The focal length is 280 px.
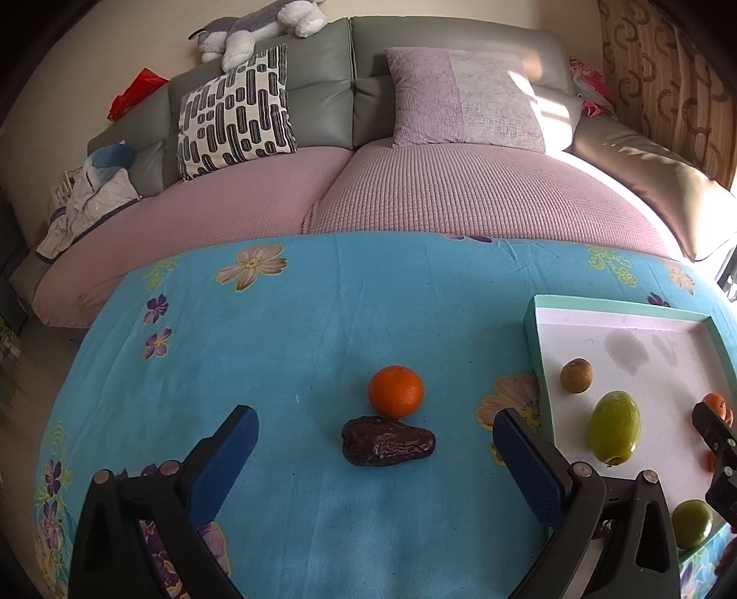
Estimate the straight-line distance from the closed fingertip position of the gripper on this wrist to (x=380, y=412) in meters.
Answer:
0.05

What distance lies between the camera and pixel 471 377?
7.66 inches

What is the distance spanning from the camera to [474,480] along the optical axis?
147 mm

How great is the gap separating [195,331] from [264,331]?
0.273ft

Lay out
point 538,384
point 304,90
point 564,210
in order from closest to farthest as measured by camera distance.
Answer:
1. point 538,384
2. point 564,210
3. point 304,90

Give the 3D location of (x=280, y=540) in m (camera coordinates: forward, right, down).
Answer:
(0.129, -0.057, 0.131)

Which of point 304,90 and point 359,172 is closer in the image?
point 359,172

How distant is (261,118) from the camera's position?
566 mm

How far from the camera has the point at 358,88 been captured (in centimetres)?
64.7

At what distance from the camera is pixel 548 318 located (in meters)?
0.21

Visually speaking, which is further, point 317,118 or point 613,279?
point 317,118

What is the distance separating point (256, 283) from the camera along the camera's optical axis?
0.919ft

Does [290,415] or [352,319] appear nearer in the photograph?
[290,415]

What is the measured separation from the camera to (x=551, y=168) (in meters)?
0.42

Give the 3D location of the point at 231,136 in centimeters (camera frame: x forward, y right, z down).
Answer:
(56.6, -38.2, -50.7)

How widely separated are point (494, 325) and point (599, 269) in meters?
0.18

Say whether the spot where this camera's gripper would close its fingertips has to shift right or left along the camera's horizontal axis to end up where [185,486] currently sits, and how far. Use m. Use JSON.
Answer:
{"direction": "left", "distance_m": 0.051}

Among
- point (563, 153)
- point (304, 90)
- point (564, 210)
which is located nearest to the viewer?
point (564, 210)

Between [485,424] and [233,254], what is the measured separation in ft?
1.09

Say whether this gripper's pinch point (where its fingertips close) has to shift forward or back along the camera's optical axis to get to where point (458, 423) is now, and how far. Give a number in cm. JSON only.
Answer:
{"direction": "forward", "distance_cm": 4.4}

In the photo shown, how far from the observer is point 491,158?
0.45 metres

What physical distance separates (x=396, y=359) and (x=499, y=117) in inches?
25.06

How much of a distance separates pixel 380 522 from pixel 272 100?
2.942 ft

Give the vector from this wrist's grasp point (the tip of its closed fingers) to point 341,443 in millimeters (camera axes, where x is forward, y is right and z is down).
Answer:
(41, -20, 42)

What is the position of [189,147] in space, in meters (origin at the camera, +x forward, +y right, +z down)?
(0.566, -0.532, -0.514)

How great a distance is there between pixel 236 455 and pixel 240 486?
0.10 metres

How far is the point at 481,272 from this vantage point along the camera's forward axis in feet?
0.85
